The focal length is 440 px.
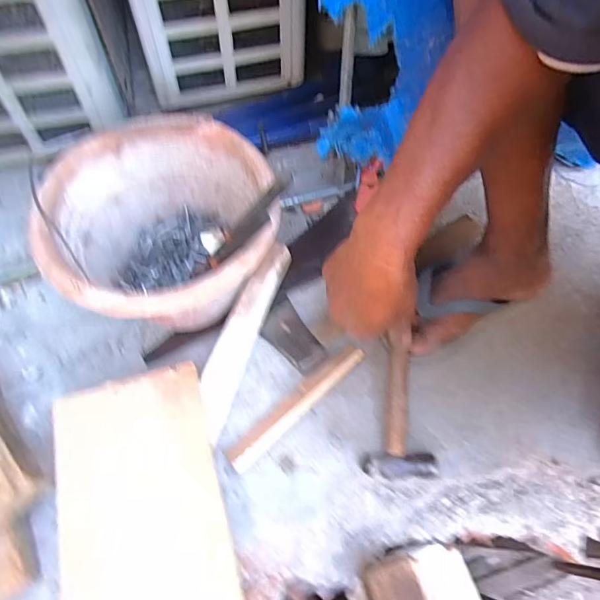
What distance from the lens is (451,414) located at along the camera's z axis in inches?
21.00

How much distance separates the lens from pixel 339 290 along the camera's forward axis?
0.399 m

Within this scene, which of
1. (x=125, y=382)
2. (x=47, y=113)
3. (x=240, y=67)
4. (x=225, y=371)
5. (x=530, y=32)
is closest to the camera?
(x=530, y=32)

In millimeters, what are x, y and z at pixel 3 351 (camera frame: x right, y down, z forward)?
(-372, 64, 558)

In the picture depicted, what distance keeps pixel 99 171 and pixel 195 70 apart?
270mm

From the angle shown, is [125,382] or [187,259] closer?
[125,382]

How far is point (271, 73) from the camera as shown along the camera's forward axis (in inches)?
28.89

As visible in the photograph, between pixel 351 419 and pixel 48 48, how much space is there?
0.590 meters

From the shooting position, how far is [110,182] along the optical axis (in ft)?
1.786

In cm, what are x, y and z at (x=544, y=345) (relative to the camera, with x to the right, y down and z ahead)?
(31.9, 6.0, 57.9)

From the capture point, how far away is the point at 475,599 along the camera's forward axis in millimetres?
1287

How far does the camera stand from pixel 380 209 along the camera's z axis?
0.354 m

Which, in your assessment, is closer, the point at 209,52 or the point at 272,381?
the point at 272,381

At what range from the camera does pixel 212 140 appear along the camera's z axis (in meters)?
0.522

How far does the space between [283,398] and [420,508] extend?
19.9 cm

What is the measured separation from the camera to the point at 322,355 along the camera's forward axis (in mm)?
536

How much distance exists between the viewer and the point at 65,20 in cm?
54.2

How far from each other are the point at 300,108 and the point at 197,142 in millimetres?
296

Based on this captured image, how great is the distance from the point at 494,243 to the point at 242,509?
411 millimetres

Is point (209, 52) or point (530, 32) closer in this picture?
point (530, 32)

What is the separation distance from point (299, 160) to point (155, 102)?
0.918 ft

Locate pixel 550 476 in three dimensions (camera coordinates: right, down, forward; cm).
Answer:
(29.1, 20.5, 51.8)

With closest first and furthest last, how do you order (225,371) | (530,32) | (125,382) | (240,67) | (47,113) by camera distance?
(530,32)
(125,382)
(225,371)
(47,113)
(240,67)
